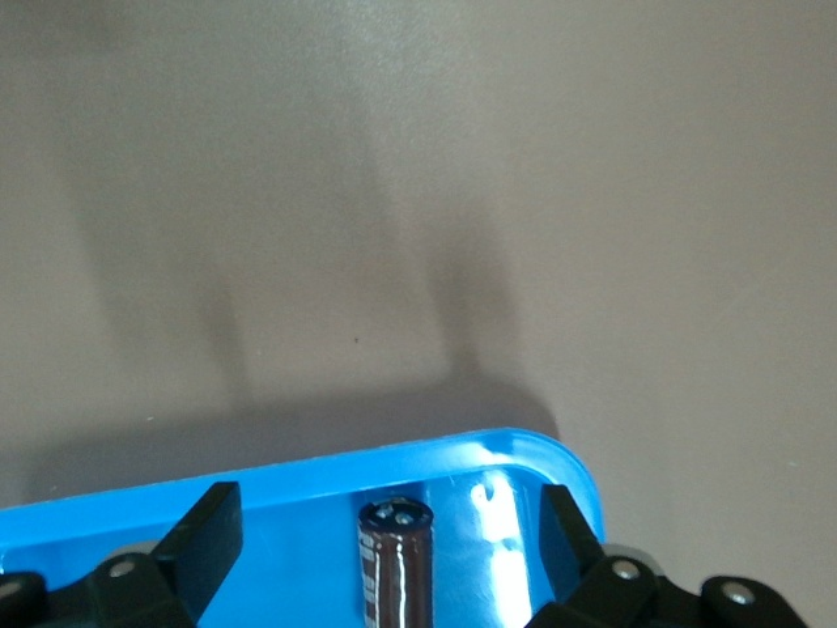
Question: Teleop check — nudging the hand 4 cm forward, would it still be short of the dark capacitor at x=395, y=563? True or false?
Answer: false

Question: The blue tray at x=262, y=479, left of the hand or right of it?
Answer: left

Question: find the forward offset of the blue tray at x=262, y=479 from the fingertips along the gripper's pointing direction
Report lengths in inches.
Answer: 0.5

